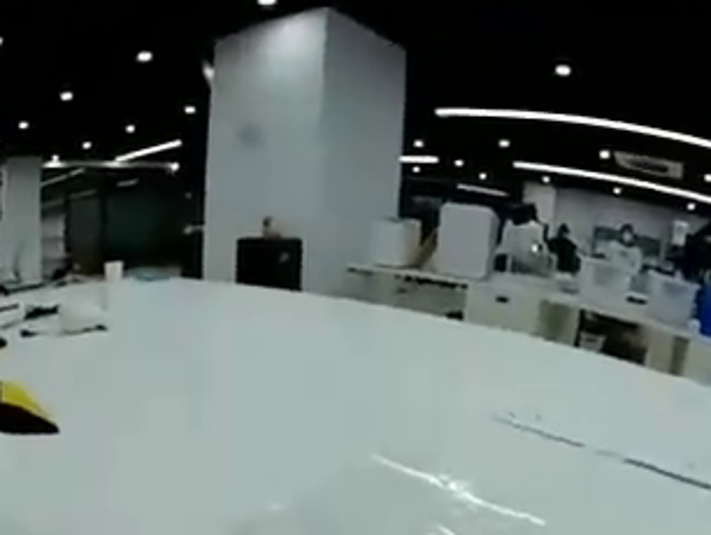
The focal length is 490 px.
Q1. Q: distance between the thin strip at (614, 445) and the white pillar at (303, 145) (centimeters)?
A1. 259 centimeters

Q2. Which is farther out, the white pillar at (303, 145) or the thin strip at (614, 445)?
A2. The white pillar

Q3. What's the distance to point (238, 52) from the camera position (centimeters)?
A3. 307 centimeters

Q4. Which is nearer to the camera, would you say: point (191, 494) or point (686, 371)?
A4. Point (191, 494)

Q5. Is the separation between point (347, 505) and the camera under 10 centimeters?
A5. No

